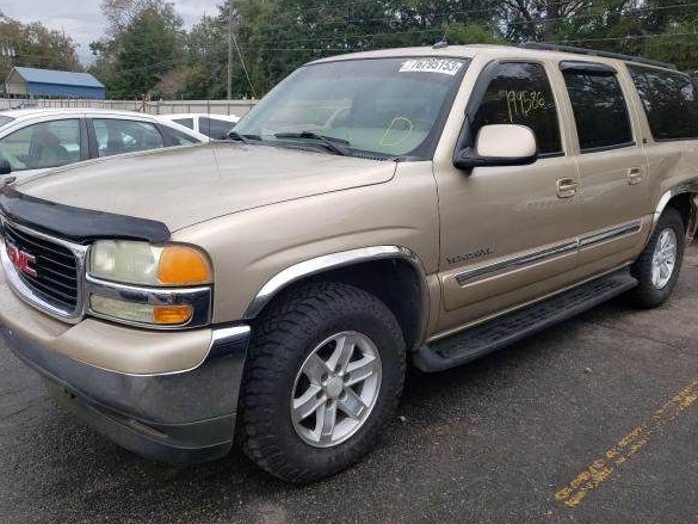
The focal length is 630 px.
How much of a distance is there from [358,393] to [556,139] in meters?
1.93

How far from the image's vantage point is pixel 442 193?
287cm

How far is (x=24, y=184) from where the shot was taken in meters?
2.90

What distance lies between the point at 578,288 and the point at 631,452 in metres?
1.45

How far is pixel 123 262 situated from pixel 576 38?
33.1 metres

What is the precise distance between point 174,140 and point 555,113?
4218mm

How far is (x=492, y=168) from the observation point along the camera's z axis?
314cm

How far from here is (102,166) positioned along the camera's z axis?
2991 millimetres

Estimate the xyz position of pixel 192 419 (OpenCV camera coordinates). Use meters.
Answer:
(-0.53, 0.54, 2.17)

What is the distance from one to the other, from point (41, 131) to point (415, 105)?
159 inches

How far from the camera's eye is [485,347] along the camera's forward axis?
3.23m

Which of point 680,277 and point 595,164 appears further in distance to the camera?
point 680,277

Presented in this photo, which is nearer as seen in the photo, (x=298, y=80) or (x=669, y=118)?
(x=298, y=80)

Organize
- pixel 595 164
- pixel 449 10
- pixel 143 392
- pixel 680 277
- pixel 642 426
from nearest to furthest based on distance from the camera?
pixel 143 392
pixel 642 426
pixel 595 164
pixel 680 277
pixel 449 10

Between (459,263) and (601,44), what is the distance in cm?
3082

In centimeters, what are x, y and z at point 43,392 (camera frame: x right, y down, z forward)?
(-168, 72, 349)

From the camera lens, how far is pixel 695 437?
3121mm

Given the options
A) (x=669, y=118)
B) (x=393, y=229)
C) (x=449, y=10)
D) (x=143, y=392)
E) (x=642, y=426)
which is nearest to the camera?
(x=143, y=392)

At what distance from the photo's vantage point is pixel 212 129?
12369 mm

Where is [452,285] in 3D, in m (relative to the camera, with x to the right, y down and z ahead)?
(0.50, 0.11, 3.02)

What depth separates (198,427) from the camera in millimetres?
2191

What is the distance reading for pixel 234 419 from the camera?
89.2 inches

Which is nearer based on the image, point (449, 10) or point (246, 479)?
point (246, 479)
